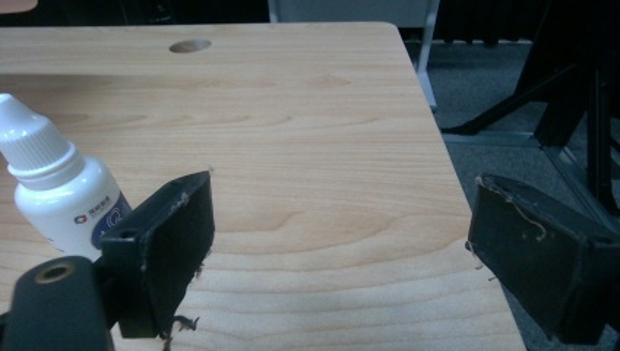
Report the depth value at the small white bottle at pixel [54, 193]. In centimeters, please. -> Roughly 10.9 centimeters
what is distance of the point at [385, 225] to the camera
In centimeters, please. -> Roughly 16.1 centimeters
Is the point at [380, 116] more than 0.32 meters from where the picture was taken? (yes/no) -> No
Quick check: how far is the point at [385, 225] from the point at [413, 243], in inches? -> Roughly 0.6 inches
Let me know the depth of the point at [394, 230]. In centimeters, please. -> Roughly 15.8 centimeters
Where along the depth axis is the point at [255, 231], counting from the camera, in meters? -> Roughly 0.161 meters
